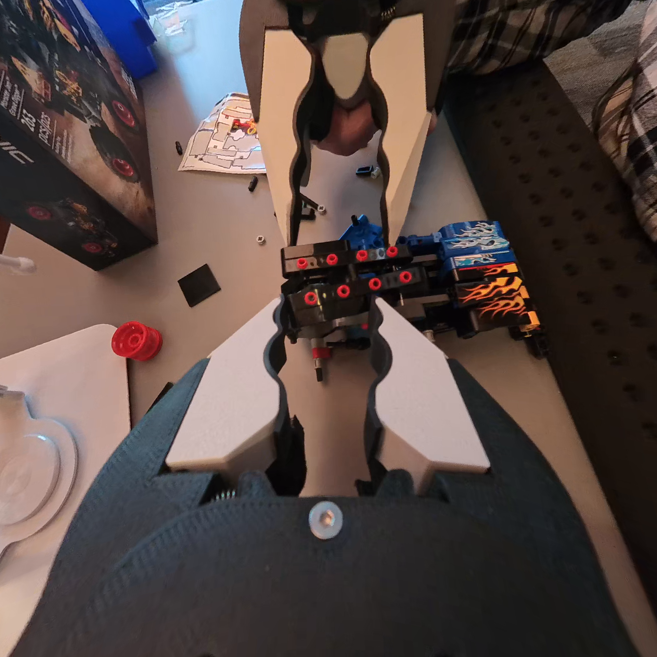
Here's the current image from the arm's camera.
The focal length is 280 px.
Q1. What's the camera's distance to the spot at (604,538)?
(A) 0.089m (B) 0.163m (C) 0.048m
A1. B

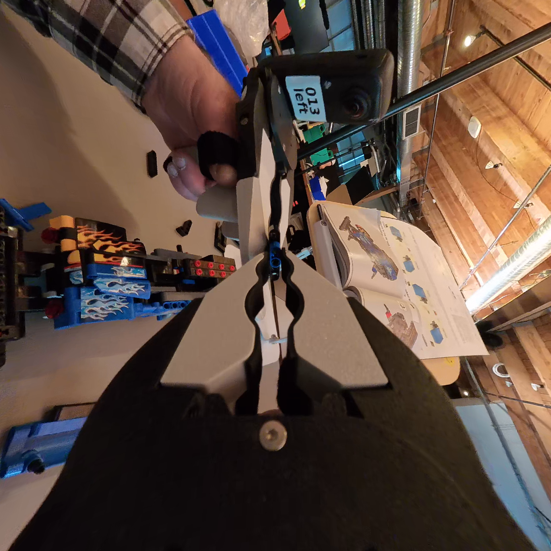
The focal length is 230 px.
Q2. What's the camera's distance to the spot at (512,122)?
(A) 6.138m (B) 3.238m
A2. B

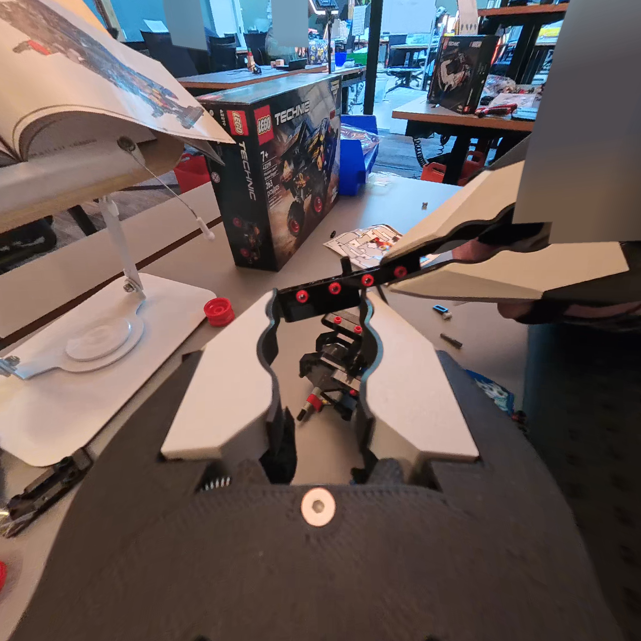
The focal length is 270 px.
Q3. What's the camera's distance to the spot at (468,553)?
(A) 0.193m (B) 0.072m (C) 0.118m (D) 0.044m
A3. D

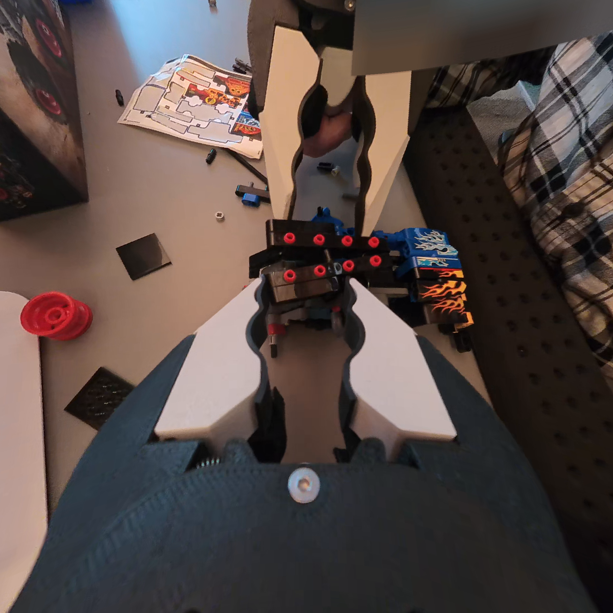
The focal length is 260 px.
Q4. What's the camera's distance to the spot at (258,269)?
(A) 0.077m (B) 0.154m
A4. B

